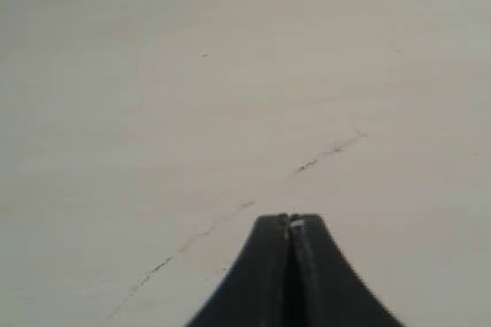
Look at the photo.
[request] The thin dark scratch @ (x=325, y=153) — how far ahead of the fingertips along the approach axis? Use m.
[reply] It's 0.250 m.
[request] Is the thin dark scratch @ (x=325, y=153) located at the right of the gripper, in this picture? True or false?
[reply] True
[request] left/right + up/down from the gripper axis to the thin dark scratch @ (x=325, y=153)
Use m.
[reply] Go 0.028 m right and 0.095 m down.
